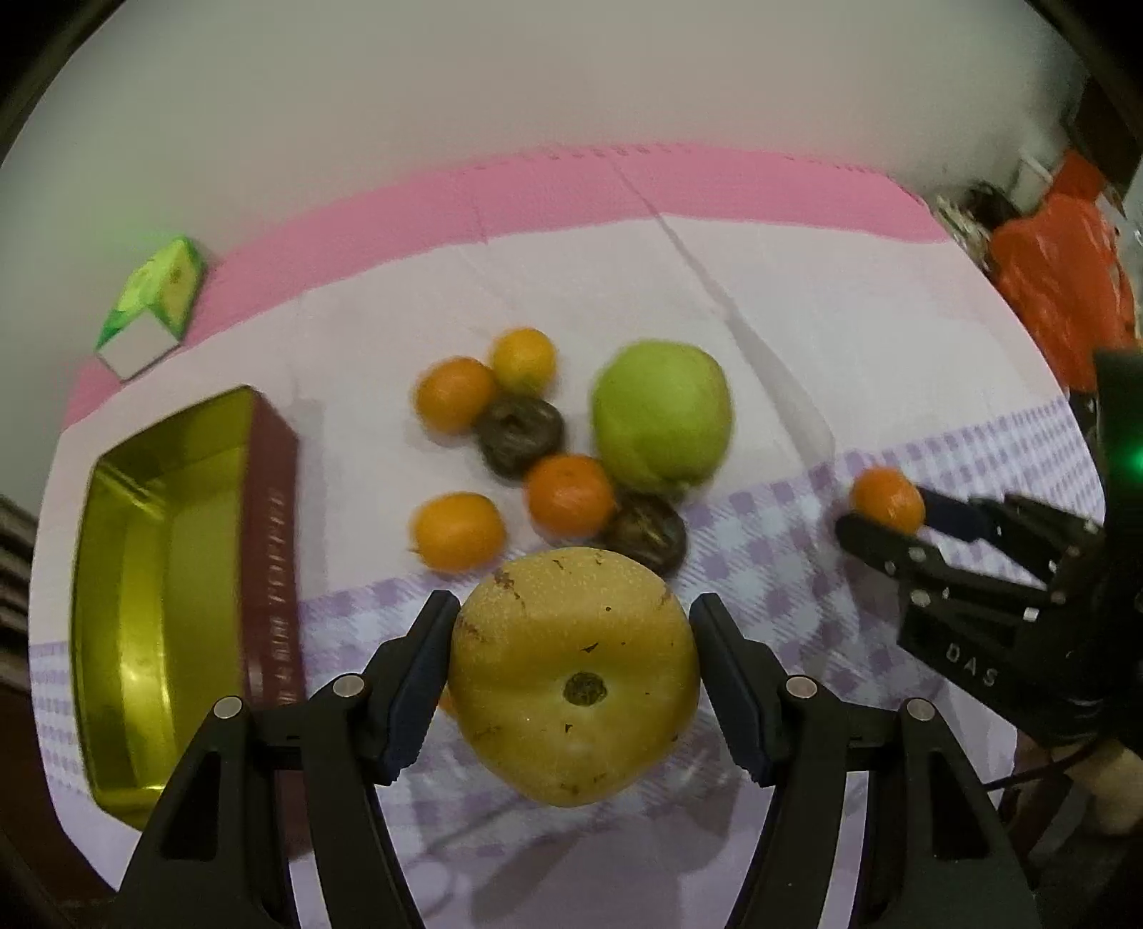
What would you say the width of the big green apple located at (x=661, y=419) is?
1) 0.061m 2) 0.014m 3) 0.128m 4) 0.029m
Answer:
1
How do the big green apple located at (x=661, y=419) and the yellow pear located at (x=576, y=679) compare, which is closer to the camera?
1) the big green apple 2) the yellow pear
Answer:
2
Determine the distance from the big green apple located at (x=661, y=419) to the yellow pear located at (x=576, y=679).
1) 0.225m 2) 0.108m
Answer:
2
